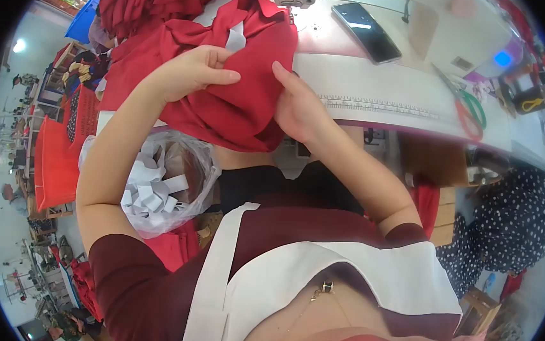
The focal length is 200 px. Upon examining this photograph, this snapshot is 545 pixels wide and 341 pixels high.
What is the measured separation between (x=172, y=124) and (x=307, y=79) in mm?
265

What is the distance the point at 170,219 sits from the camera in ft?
1.392

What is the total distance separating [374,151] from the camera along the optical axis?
0.999 meters

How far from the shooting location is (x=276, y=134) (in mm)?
337

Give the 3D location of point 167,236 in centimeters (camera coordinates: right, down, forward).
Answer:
(-27.4, 16.8, 43.6)

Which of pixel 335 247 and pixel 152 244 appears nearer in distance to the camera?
pixel 335 247

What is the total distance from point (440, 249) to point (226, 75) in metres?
1.451

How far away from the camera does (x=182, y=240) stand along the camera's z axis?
0.433 m

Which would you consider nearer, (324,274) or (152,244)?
(324,274)

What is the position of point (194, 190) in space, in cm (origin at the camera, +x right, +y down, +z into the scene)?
(-22.4, 5.5, 52.7)

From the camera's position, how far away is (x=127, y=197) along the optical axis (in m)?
0.413

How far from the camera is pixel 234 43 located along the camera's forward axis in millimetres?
274

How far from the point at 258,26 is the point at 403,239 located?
46.5 centimetres

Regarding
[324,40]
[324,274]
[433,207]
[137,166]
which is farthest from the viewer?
[433,207]

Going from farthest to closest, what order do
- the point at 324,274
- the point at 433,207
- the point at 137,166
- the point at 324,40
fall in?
the point at 433,207 → the point at 137,166 → the point at 324,40 → the point at 324,274

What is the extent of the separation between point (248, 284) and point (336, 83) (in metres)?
0.317

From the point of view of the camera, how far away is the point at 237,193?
579 mm

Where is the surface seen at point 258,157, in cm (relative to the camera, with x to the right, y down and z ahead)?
(-3.8, -3.6, 54.6)

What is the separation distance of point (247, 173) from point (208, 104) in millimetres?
310

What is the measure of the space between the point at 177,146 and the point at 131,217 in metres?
0.231

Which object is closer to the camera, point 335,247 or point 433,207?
point 335,247

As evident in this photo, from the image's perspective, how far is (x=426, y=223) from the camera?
0.491m

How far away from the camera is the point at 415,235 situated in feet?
0.792
